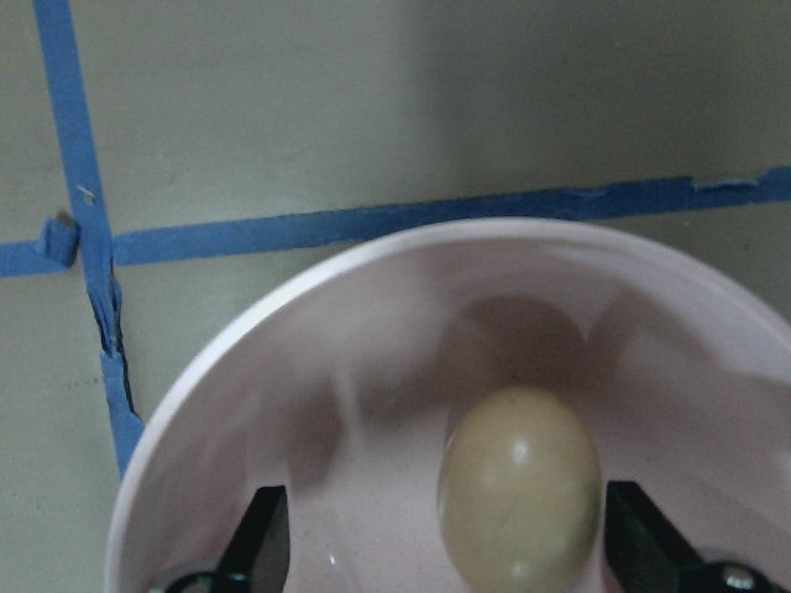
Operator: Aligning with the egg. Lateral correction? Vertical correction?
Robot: right by 18 mm, up by 16 mm
